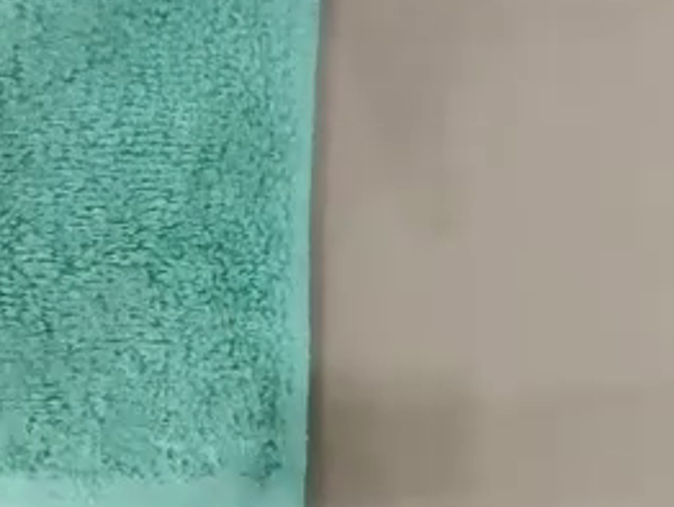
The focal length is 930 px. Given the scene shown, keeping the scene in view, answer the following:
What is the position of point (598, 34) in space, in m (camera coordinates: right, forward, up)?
(0.051, 0.176, 0.043)

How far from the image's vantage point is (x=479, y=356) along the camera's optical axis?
0.617ft

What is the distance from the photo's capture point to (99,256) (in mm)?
179

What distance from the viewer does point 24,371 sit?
7.19 inches

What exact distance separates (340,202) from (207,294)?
3.2 centimetres

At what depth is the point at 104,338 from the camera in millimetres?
182

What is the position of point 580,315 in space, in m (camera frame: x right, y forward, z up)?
(0.050, 0.187, -0.012)

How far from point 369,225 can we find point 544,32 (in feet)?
0.167

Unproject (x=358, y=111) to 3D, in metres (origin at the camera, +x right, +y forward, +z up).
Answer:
(0.004, 0.177, 0.027)

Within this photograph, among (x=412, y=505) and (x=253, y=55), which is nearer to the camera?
(x=253, y=55)

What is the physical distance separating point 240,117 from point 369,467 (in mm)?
77

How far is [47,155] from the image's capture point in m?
0.174

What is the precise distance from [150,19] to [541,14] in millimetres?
75

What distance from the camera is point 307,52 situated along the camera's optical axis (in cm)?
17.4

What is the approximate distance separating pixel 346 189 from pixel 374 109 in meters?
0.016

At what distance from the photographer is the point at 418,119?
17.8 cm

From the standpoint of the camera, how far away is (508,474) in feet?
0.636

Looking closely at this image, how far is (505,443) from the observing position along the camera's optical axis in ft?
0.630

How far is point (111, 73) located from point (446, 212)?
0.229ft
